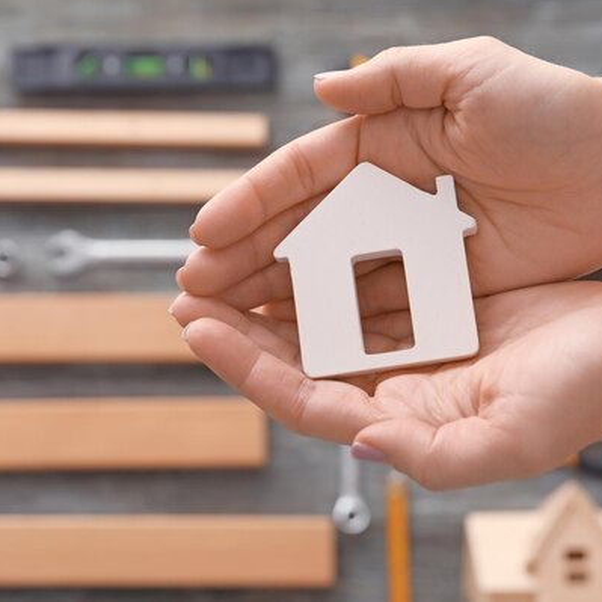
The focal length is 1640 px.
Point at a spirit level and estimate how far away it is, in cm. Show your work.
Position in the image: (142, 68)
Opposite edges: (12, 68), (275, 68)
Apparent span = 275 - 12 = 263 px
True span ≈ 19.5 cm
Depth = focal length * true span / apparent span = 1640 * 19.5 / 263 = 121.6 cm
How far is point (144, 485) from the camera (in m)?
1.212
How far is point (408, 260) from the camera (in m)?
0.895
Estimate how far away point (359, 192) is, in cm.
89.4
